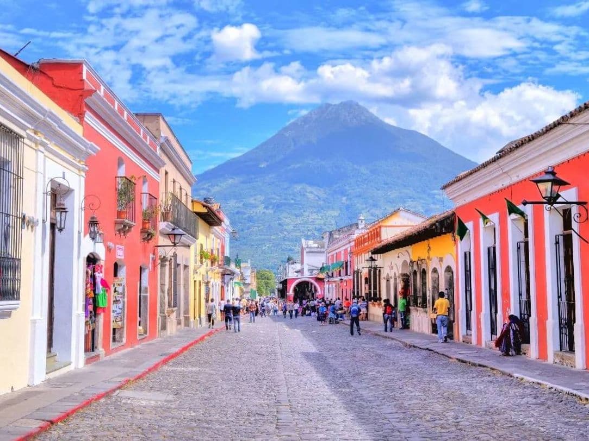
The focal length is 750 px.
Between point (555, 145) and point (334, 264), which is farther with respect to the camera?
point (334, 264)

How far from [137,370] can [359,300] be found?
28682 millimetres

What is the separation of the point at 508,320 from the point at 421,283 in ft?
34.7

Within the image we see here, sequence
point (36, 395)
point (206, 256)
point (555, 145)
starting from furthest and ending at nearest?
point (206, 256)
point (555, 145)
point (36, 395)

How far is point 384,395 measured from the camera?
10.5m

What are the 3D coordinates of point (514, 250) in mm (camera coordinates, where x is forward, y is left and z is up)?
(16460, -4823, -651)

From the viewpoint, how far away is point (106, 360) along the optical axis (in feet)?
49.7

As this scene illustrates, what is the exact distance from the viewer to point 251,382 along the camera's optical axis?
12.3m

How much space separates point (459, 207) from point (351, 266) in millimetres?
30261

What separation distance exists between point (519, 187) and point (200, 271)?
20682 mm

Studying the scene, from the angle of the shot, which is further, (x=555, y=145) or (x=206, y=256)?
(x=206, y=256)

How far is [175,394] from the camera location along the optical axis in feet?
35.1

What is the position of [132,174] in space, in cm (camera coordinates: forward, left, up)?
(1866, 403, 114)

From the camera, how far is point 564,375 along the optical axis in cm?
1201

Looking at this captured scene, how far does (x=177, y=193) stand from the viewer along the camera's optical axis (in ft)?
89.5

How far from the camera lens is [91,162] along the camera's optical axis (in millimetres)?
14554

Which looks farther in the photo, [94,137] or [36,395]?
[94,137]

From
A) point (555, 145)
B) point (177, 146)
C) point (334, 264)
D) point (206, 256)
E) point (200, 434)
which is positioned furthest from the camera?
point (334, 264)

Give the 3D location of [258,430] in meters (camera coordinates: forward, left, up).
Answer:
(7.71, 0.37, -2.16)

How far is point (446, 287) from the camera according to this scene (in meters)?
23.7

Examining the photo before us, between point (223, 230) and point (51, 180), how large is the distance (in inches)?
1521

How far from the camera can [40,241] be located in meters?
11.3

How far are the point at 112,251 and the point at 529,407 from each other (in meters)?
10.2
